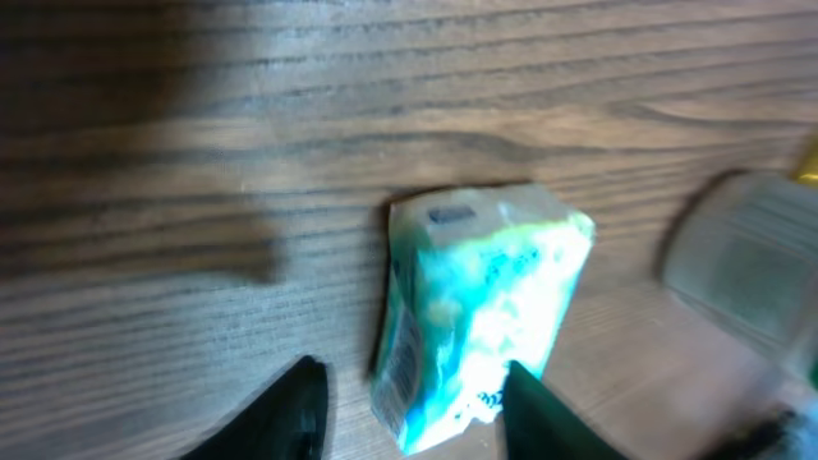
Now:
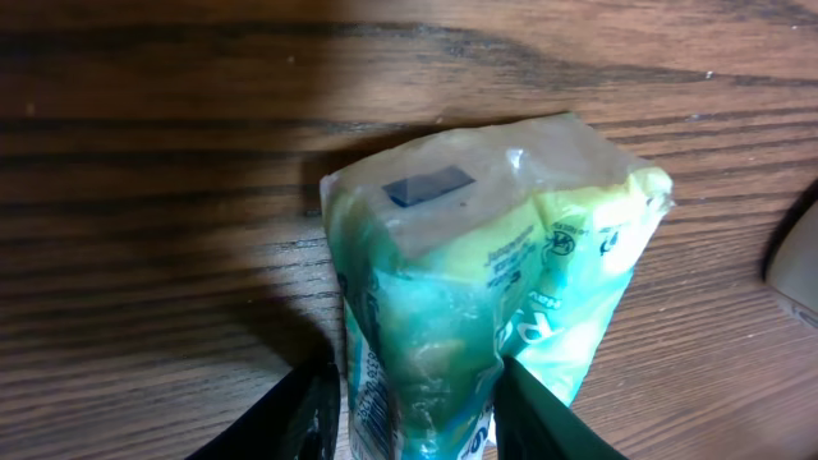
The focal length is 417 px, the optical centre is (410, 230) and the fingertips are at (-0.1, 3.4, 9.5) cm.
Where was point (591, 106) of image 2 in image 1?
[542, 170]
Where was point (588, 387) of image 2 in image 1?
[551, 369]
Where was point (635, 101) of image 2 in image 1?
[568, 166]
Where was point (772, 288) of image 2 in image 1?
[666, 285]
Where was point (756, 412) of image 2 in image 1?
[669, 386]
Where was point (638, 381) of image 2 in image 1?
[583, 362]
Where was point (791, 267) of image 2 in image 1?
[676, 268]
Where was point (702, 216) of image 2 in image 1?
[612, 234]
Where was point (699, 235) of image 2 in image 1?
[613, 247]
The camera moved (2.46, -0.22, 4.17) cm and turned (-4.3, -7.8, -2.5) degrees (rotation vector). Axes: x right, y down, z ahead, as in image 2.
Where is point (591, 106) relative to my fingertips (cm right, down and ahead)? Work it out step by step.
In image 1: (542, 170)
Lens distortion: small
With the camera's turn undone = (542, 170) rotated by (4.3, 7.8, 2.5) degrees = (614, 141)
Shift in y = 141 - 106 = 35 px
Pixels from centre = 141 - 230 = -89 px
Depth = (focal length × move down - pixels from centre × move ahead) / shift = (417 × (-0.22) - (-89) × 4.17) / 35 = (-91.74 - (-371.13)) / 35 = 279.39 / 35 = 8.0 cm
Right of the camera = (x - centre x) × depth / focal length = (591 - 410) × 8.0 / 417 = 3.5 cm
Down from the camera = (y - centre y) × depth / focal length = (106 - 230) × 8.0 / 417 = -2.4 cm
Offset = (right, down, depth) - fingertips = (3.5, -2.4, 8.0) - (-0.1, 3.4, 9.5) = (3.6, -5.8, -1.5) cm
Is that point where the fingertips would close? no
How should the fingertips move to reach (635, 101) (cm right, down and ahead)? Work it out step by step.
In image 1: (568, 166)
Lens distortion: small
With the camera's turn undone = (568, 166) rotated by (4.3, 7.8, 2.5) degrees = (643, 137)
Shift in y = 137 - 101 = 36 px
Pixels from centre = 137 - 230 = -93 px
Depth = (focal length × move down - pixels from centre × move ahead) / shift = (417 × (-0.22) - (-93) × 4.17) / 36 = (-91.74 - (-387.81)) / 36 = 296.07 / 36 = 8.2 cm
Right of the camera = (x - centre x) × depth / focal length = (635 - 410) × 8.2 / 417 = 4.4 cm
Down from the camera = (y - centre y) × depth / focal length = (101 - 230) × 8.2 / 417 = -2.5 cm
Offset = (right, down, depth) - fingertips = (4.4, -2.5, 8.2) - (-0.1, 3.4, 9.5) = (4.5, -5.9, -1.3) cm
Is that point where the fingertips would close? no
